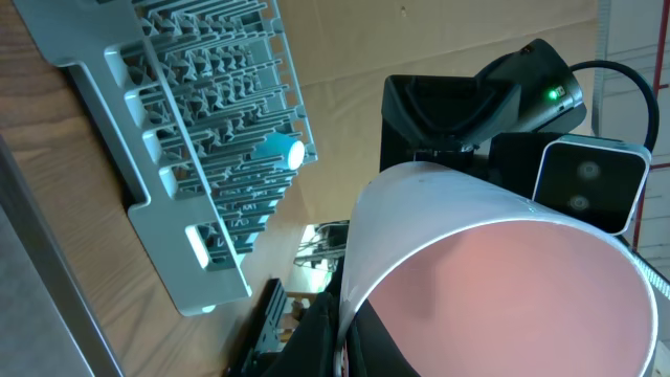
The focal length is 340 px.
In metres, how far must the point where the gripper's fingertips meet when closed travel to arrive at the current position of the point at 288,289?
0.741

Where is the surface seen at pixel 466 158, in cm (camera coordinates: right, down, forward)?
(6.6, -1.6, 17.3)

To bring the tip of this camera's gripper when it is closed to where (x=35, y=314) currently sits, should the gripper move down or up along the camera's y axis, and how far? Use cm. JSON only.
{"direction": "down", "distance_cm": 6.6}

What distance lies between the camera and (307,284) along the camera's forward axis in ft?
3.083

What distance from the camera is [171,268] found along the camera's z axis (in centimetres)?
40.0

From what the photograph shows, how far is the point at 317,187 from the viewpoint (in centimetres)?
101.2

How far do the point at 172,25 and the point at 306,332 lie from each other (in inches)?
20.75

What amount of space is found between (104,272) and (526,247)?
1.227 feet

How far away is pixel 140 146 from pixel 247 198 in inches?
10.02

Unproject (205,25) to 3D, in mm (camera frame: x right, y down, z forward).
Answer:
(-217, -269, 556)

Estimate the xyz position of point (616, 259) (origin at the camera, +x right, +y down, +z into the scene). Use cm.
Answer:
(7.0, 1.7, 8.4)

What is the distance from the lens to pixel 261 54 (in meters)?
0.700

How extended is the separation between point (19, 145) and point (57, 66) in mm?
82

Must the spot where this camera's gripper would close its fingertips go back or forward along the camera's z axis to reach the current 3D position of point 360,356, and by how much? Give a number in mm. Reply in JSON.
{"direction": "back", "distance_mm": 35}

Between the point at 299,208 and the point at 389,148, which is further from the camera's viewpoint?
the point at 299,208

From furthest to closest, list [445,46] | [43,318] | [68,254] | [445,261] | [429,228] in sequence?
[445,46]
[68,254]
[43,318]
[445,261]
[429,228]

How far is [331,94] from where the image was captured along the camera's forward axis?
88.9 cm

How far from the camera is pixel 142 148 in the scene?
13.28 inches

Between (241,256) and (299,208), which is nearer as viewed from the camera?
(241,256)

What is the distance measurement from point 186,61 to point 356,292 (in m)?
0.518

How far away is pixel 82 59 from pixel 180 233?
0.191m

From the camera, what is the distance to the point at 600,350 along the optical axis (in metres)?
0.095

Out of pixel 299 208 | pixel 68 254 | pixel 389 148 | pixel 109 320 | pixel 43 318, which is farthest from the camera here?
pixel 299 208

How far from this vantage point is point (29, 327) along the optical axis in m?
0.263

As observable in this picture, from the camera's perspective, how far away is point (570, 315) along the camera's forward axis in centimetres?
10.1

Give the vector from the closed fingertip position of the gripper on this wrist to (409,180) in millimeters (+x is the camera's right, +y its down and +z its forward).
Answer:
(25, -37, 18)
